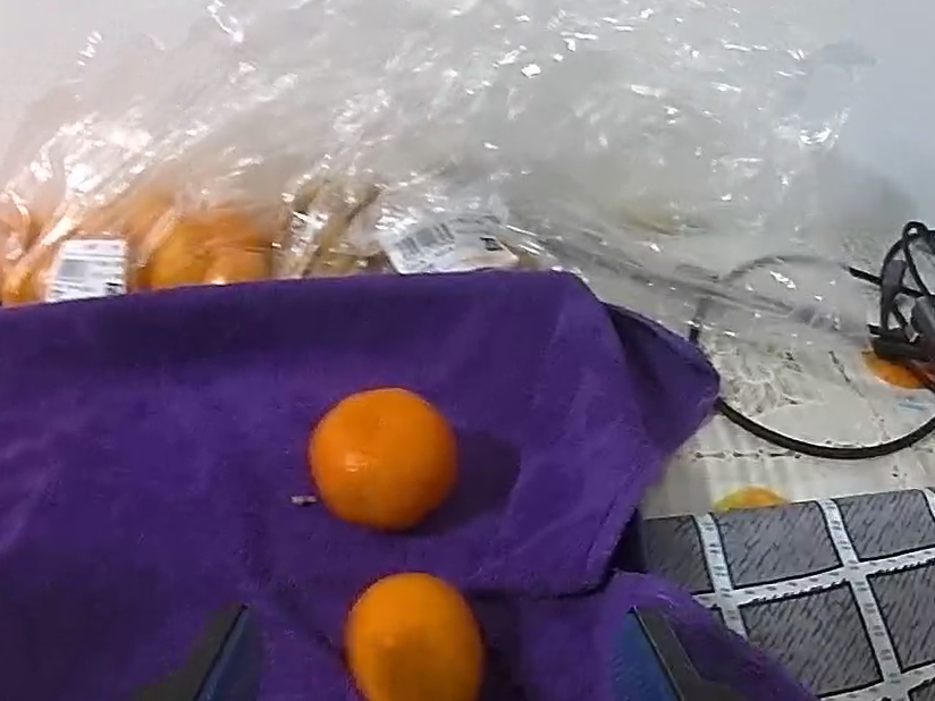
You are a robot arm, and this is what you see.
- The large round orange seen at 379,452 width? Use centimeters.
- roughly 4.2 cm
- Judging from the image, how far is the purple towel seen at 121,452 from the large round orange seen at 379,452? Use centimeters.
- roughly 11.3 cm
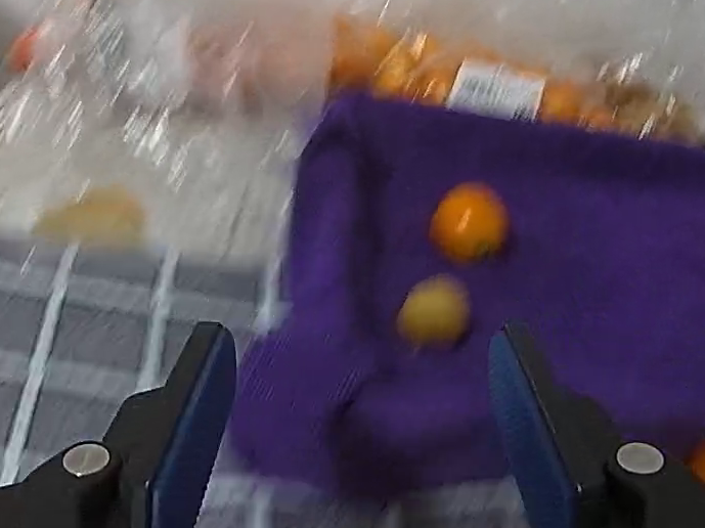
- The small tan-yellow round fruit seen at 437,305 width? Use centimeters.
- roughly 2.7 cm
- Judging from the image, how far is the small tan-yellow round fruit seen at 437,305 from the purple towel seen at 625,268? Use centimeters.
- roughly 12.5 cm
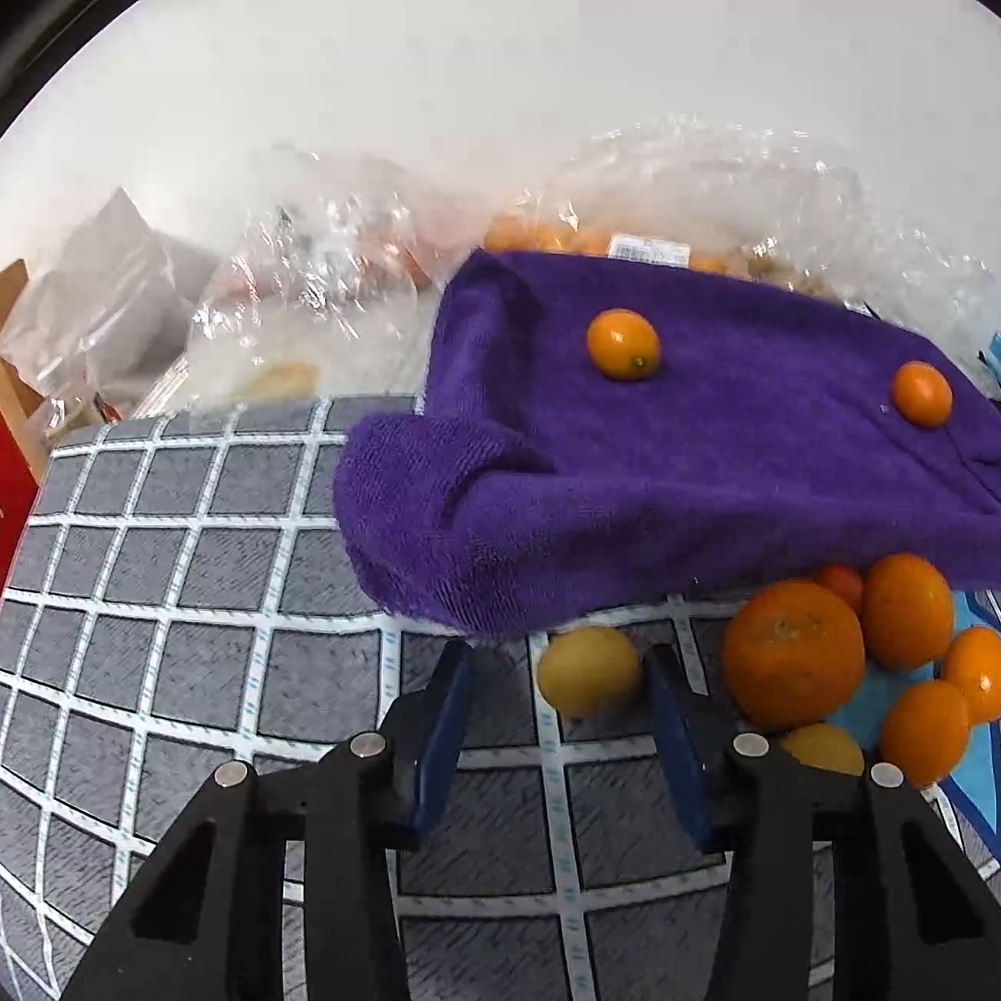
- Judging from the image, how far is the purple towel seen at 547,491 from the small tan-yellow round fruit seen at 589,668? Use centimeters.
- roughly 4.2 cm
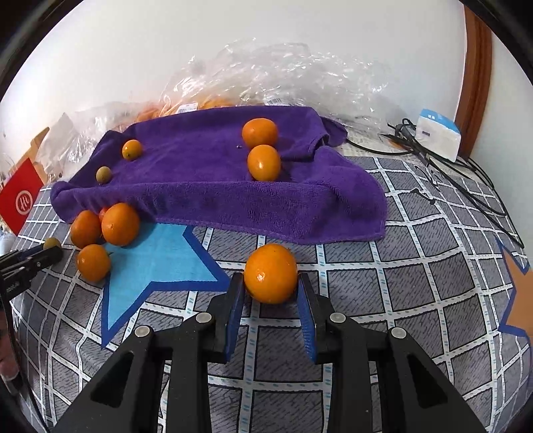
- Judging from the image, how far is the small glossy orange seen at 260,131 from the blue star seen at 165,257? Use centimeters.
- roughly 16.2 cm
